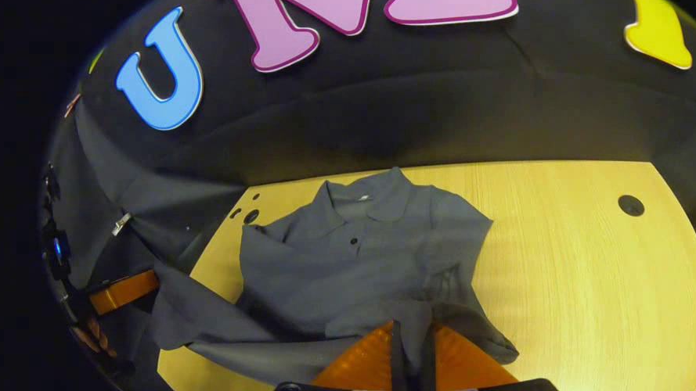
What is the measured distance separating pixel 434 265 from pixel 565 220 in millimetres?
241

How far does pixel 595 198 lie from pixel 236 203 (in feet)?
3.109

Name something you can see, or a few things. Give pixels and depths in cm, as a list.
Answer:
- table (593,288): 18.8 cm
- shirt (366,265): 35.7 cm

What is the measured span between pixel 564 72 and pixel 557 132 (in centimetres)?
14.5

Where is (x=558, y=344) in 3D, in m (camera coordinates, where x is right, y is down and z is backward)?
(0.235, 0.199, -0.164)

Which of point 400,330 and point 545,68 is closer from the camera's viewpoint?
point 400,330

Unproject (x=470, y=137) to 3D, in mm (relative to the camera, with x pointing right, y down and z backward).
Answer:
(220, -129, -417)

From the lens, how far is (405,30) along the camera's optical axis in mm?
277

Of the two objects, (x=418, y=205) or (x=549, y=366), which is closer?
(x=549, y=366)

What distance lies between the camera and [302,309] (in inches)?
13.21

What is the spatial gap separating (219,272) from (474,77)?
27.95 inches

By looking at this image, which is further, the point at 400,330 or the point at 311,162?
the point at 311,162

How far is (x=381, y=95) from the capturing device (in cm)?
39.4

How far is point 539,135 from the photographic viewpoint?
1.159 feet

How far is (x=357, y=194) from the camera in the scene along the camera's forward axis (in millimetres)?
544

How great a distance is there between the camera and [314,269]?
39.7 centimetres

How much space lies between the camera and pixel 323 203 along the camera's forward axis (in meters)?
0.549

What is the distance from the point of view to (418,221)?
1.371 ft
